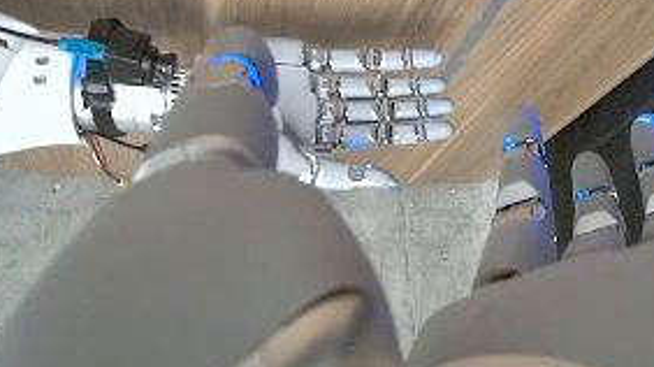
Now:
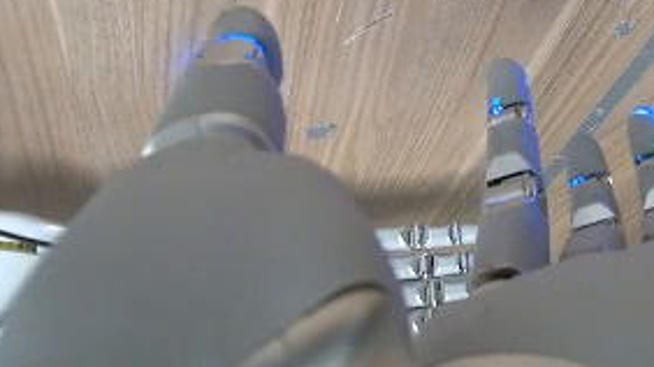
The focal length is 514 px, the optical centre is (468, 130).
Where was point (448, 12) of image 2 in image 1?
out of view
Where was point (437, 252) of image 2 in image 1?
[390, 74]
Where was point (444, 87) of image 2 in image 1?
out of view
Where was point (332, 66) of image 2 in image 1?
out of view
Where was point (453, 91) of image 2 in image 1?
out of view
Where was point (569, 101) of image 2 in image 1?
out of view
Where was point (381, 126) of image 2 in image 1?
out of view
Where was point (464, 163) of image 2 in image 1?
out of view
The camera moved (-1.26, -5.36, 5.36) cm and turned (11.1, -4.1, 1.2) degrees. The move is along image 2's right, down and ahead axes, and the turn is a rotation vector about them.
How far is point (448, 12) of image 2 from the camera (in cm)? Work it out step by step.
Same point in image 1: out of view, so can't triangulate
Depth ≈ 31.6 cm
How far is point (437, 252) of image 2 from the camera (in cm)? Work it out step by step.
Same point in image 1: (390, 74)
Lens distortion: small, but non-square pixels can throw off triangulation
Depth ≈ 41.7 cm
